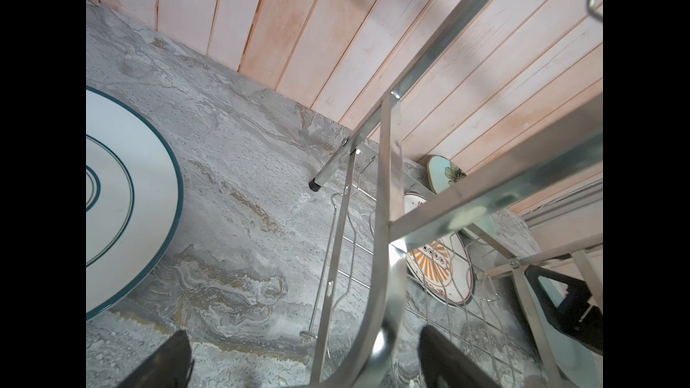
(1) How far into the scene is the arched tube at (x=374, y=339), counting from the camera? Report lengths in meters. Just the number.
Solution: 0.10
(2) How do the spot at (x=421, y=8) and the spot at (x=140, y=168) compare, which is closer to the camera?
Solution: spot at (x=140, y=168)
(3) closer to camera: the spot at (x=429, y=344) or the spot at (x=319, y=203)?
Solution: spot at (x=429, y=344)
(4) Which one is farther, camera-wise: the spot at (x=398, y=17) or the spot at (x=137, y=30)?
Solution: spot at (x=398, y=17)
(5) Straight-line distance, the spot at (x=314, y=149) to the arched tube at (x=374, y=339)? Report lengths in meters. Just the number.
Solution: 0.30
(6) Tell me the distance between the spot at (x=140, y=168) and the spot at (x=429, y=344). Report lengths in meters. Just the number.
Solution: 0.25
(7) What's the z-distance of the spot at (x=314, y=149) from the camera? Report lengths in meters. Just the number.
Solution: 0.38
